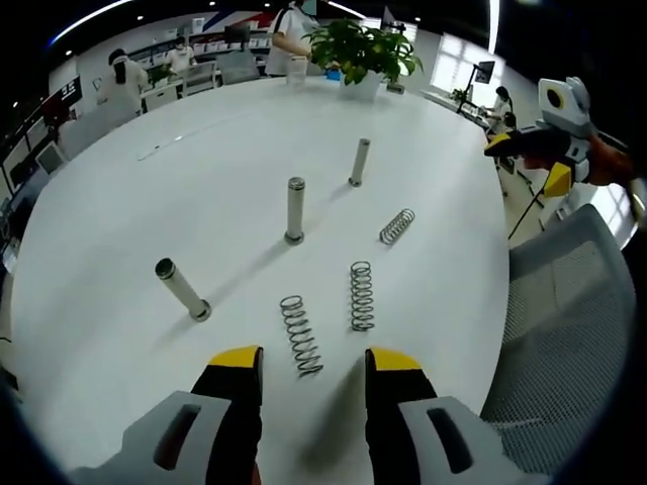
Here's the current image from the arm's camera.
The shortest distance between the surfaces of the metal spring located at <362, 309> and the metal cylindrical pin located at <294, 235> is 4.7 cm.
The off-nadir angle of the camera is 41 degrees.
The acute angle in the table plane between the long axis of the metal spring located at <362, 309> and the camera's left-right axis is 87 degrees.
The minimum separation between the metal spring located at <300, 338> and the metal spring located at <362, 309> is 2.7 cm.
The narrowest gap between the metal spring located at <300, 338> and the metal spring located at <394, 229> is 9.1 cm.
